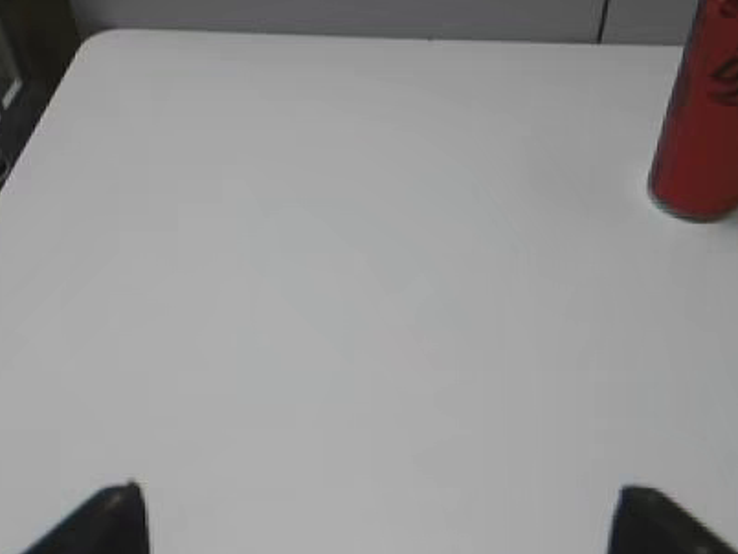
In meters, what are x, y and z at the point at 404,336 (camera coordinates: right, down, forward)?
(0.019, 0.032, 0.487)

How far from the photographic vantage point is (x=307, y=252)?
534 mm

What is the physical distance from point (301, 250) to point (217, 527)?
0.600ft

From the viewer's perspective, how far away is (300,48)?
26.83 inches

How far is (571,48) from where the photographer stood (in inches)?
26.03

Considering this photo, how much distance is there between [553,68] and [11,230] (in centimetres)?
37.9

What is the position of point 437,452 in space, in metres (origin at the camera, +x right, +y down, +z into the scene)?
(0.033, 0.085, 0.436)

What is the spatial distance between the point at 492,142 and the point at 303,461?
0.865 feet

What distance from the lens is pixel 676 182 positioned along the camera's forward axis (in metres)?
0.530

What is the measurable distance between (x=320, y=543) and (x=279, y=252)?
0.191 metres

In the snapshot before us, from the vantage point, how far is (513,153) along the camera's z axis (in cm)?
58.6

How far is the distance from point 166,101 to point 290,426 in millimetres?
298

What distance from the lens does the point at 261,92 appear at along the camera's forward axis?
64.7 centimetres

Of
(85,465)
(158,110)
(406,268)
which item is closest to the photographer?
(85,465)

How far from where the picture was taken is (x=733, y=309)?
488mm

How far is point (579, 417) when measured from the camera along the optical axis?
1.460 feet

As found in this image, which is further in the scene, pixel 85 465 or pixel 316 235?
pixel 316 235

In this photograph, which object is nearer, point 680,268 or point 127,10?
point 680,268

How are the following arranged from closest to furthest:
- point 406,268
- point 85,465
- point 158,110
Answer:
point 85,465
point 406,268
point 158,110

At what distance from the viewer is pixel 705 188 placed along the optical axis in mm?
522

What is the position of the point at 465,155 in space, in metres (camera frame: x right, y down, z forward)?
(0.062, -0.079, 0.588)

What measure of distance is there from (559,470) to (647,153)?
24.4cm
